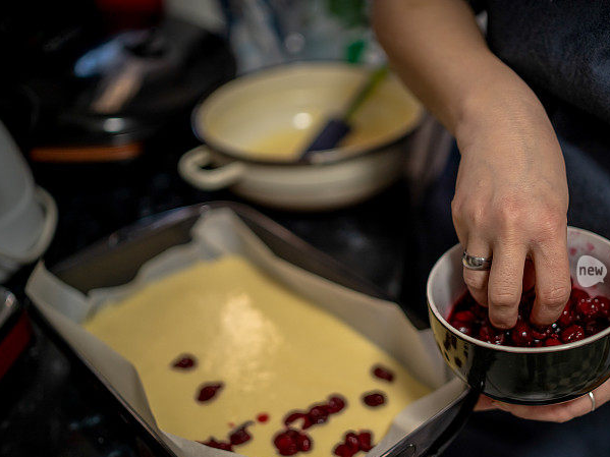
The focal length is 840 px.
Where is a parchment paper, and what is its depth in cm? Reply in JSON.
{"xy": [328, 294], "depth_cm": 74.3}
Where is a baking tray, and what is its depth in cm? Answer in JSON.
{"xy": [295, 250], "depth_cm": 75.2}
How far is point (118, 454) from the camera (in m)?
0.652
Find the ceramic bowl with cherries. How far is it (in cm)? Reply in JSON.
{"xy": [531, 343], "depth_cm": 55.8}
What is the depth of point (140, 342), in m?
0.742
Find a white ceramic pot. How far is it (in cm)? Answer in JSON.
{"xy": [288, 123], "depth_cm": 95.6}
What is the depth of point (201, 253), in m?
0.817
